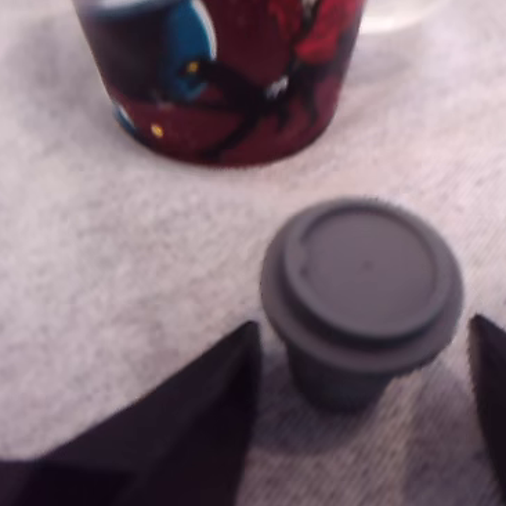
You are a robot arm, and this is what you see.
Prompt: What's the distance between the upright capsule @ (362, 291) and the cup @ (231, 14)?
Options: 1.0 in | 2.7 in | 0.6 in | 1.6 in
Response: 2.7 in

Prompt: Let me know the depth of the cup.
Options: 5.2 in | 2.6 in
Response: 5.2 in

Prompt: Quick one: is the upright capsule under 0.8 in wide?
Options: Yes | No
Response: No

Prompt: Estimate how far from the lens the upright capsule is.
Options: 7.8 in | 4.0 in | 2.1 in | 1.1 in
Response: 4.0 in

